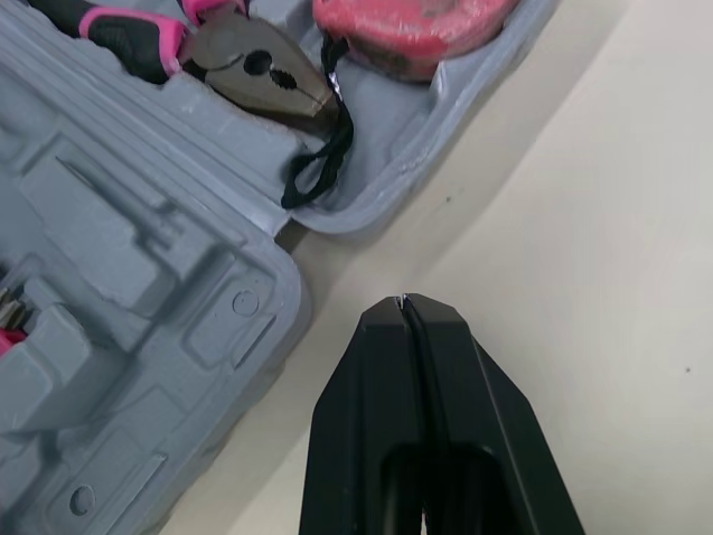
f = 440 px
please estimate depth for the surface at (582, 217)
About 12.6 centimetres

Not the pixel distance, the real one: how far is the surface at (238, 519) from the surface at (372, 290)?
About 7.3 centimetres

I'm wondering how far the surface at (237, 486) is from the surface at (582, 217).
About 12.4 centimetres

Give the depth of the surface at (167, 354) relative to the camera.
About 12.4 centimetres

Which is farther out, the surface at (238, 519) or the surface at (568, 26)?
The surface at (568, 26)

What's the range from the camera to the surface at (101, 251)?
About 13.0 centimetres

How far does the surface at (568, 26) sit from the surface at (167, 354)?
About 16.3 centimetres

